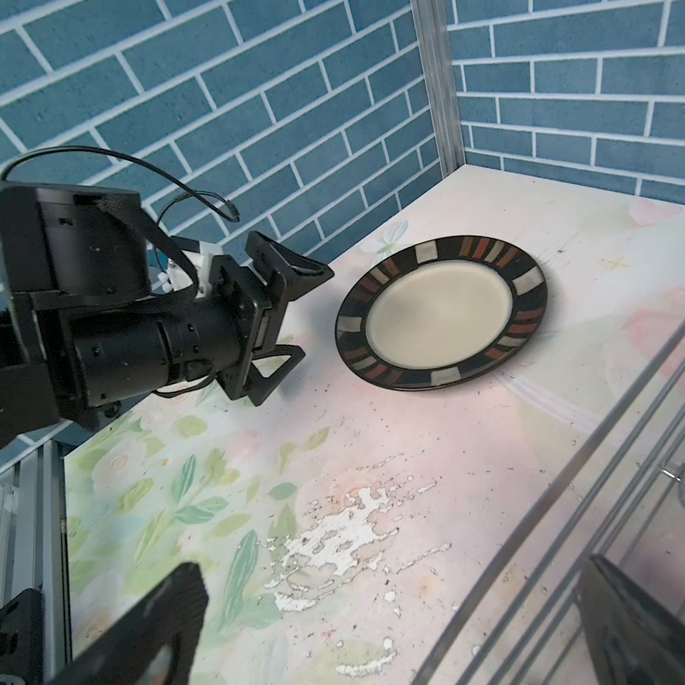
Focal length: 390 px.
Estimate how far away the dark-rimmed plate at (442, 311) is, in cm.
39.7
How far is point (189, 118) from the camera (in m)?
0.452
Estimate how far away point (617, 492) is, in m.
0.270
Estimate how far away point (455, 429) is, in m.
0.338
